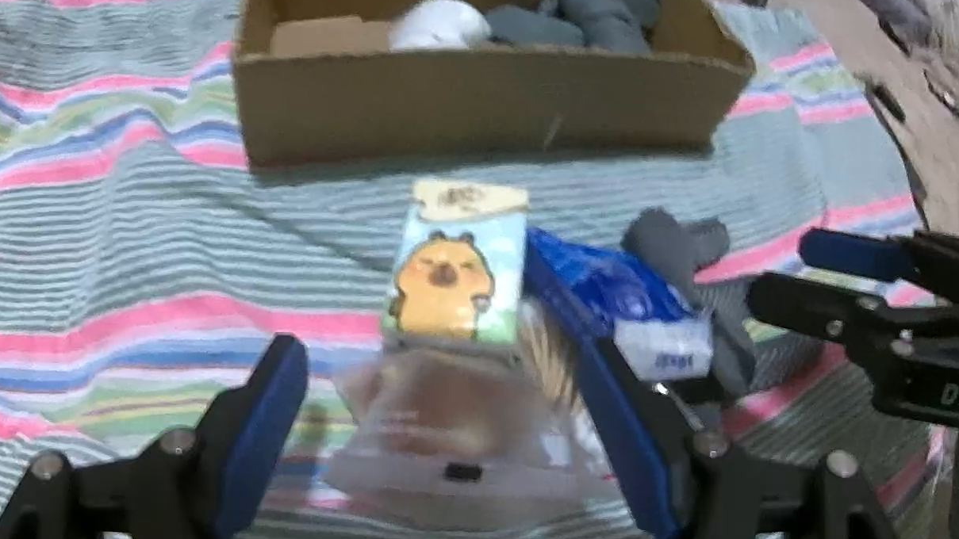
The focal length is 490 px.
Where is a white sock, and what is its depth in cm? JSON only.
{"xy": [439, 24], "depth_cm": 23.7}
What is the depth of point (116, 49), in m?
0.270
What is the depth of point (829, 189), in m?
0.270
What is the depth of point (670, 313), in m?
0.156
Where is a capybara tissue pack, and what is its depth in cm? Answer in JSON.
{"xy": [459, 266], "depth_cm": 16.5}
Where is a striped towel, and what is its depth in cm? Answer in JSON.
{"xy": [70, 258], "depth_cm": 18.9}
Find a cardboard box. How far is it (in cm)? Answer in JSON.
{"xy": [483, 100], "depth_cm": 20.1}
